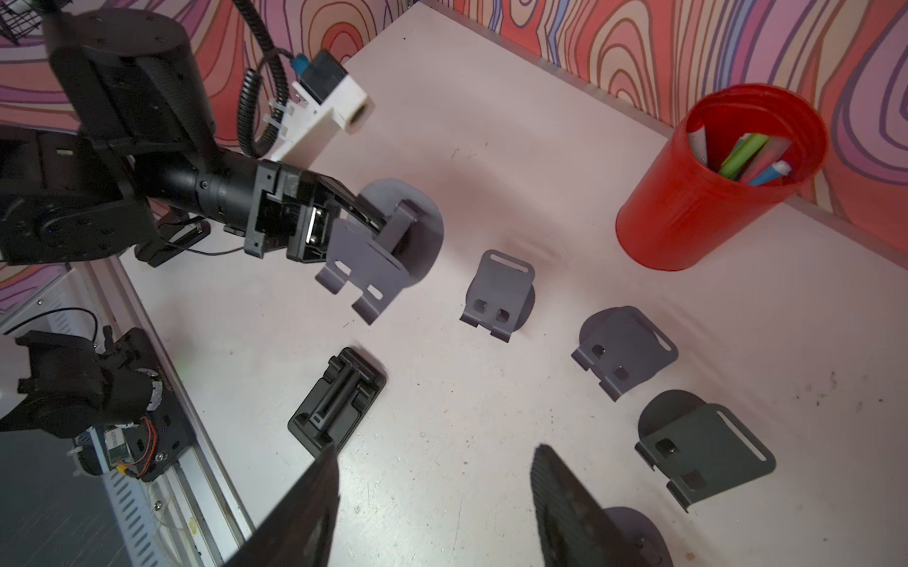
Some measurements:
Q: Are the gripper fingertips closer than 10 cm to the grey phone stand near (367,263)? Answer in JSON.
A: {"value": false}
